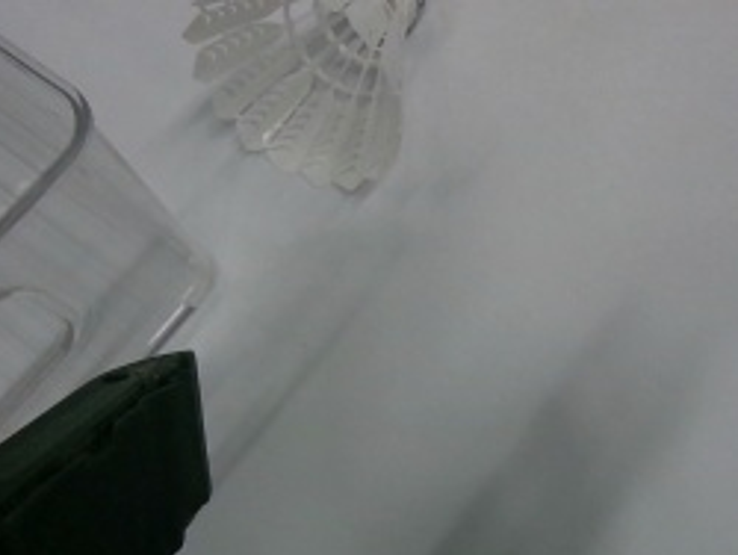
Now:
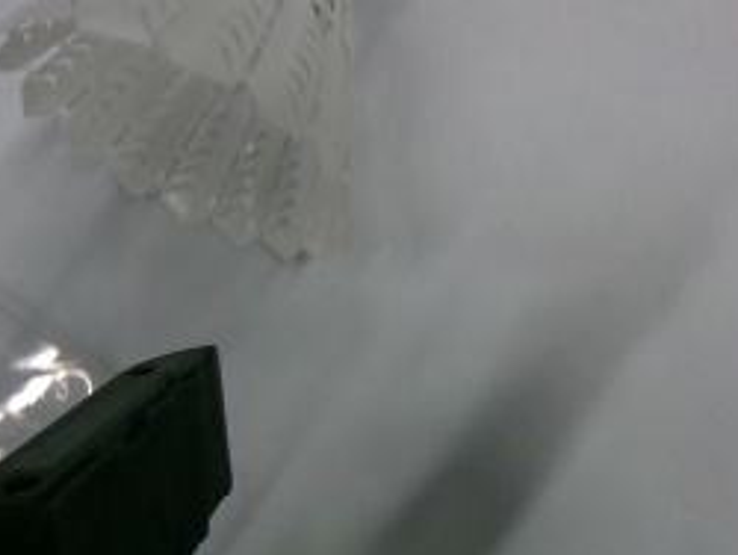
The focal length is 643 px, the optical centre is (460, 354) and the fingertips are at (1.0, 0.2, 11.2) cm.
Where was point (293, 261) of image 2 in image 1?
[357, 190]
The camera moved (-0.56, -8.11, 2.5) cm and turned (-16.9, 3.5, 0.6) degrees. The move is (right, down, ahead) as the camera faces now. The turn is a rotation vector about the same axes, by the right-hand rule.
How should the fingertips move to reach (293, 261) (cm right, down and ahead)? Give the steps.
In image 1: (357, 190)
Lens distortion: small
Corrected for the turn = (357, 190) rotated by (16.9, -3.5, -0.6) degrees = (296, -38)
Disparity in y = -38 - 261 = -299 px
Pixels from centre = -38 - 354 = -392 px
Depth = (focal length * move down - pixels from centre * move ahead) / disparity = (643 * (-8.11) - (-392) * 2.5) / (-299) = (-5214.73 - (-980)) / (-299) = -4234.73 / (-299) = 14.2 cm
Right of the camera = (x - centre x) * depth / focal length = (293 - 460) * 14.2 / 643 = -3.7 cm
Down from the camera = (y - centre y) * depth / focal length = (261 - 354) * 14.2 / 643 = -2.1 cm
From the fingertips = (right, down, depth) - fingertips = (-3.7, -2.1, 14.2) - (1.0, 0.2, 11.2) = (-4.7, -2.3, 3.0) cm
Between the fingers? no
